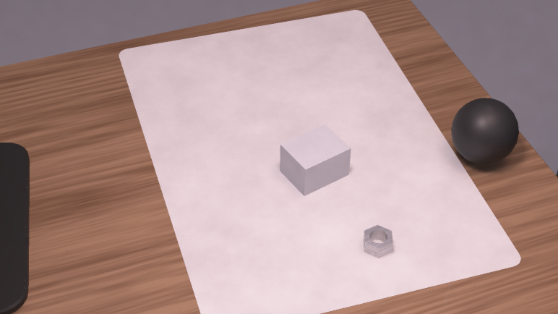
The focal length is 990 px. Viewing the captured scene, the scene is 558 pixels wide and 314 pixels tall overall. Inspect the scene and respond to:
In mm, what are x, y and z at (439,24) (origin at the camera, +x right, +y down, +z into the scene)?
(362, -299, 2232)

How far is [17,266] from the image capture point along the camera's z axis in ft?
2.912

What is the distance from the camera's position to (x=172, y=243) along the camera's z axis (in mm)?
924

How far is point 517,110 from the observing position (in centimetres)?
201.9

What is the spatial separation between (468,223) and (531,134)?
1.073 m

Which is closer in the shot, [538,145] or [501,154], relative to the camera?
[501,154]

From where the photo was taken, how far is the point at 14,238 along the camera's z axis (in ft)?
2.993

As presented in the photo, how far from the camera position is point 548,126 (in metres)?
1.984

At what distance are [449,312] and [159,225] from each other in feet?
0.925

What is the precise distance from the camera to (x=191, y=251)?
917mm

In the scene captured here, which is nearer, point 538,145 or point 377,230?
point 377,230

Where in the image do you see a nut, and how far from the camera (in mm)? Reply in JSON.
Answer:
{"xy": [378, 235], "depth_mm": 926}

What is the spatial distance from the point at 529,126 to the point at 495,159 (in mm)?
1045

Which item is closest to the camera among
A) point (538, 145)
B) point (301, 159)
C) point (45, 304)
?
point (45, 304)

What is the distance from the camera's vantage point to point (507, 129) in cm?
96.5

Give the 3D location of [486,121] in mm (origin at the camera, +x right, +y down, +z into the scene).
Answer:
(202, -35, 963)

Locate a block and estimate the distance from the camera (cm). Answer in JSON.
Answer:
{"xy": [314, 159], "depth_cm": 95.7}

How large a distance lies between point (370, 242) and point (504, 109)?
0.196 metres

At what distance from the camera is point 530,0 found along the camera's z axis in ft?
7.570

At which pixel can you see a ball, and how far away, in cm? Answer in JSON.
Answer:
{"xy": [485, 131], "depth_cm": 96.2}
